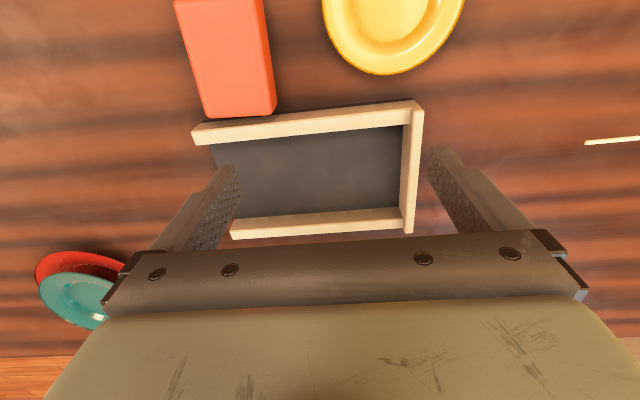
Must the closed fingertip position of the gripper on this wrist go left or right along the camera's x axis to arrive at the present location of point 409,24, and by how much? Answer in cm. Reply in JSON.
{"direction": "right", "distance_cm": 5.3}

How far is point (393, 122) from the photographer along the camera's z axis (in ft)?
0.651

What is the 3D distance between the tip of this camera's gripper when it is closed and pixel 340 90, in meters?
0.085

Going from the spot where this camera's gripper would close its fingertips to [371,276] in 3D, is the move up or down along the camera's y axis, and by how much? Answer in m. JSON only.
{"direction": "down", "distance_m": 0.036}

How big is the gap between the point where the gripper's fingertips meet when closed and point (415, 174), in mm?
84

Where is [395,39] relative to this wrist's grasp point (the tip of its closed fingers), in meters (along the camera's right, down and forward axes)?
(0.045, -0.093, 0.027)

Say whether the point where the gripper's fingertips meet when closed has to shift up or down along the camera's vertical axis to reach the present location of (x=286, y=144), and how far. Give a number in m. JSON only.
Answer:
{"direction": "up", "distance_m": 0.029}

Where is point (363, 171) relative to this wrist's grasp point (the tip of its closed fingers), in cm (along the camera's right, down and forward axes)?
(3.2, -0.8, 8.1)

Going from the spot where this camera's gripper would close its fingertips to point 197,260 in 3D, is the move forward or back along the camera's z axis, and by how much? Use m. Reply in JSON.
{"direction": "back", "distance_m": 0.084}

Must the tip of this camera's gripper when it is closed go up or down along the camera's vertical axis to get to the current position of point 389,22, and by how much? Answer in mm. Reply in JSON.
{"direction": "up", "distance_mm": 101}

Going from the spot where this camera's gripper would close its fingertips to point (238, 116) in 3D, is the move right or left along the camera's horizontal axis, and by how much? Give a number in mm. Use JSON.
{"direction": "left", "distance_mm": 66}

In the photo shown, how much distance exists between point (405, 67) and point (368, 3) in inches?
1.84

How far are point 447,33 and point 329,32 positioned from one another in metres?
0.077

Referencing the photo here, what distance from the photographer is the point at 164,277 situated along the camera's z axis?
7.5cm

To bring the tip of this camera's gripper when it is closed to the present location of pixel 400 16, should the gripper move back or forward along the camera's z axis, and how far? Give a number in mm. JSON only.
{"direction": "forward", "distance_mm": 19}

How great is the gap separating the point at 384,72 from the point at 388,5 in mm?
39

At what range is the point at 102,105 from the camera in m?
0.226

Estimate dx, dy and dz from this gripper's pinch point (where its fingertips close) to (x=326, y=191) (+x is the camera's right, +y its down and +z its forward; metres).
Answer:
(0.000, 0.009, 0.094)

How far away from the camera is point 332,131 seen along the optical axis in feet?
0.670

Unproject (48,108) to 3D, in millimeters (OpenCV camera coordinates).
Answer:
(-224, -76, 228)
